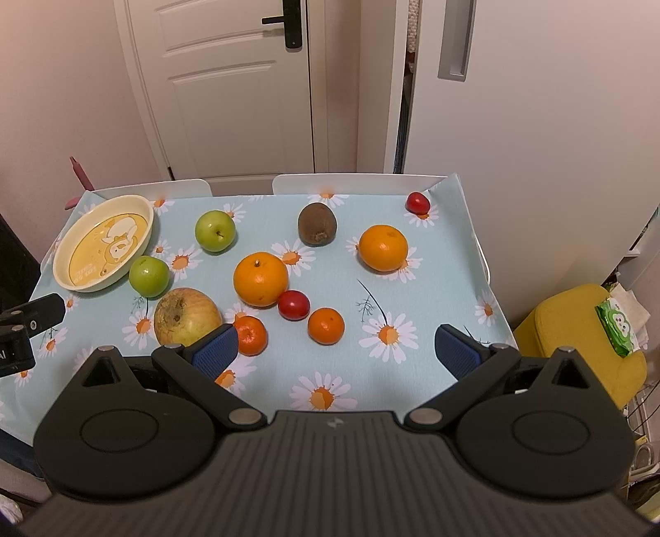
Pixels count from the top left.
For a two-finger grasp, how wide is the kiwi at (317, 224)?
[A] 0.024 meters
[B] 0.006 meters
[C] 0.050 meters
[D] 0.012 meters
[C] 0.050 meters
Tell me which of the light blue daisy cloth at (387, 289) and the big yellowish apple at (187, 316) is more distant from the lens.
[A] the big yellowish apple
[B] the light blue daisy cloth
[B] the light blue daisy cloth
Nearer to camera: the kiwi at (317, 224), or the yellow stool at (577, 330)?
[A] the yellow stool
[B] the kiwi
[B] the kiwi
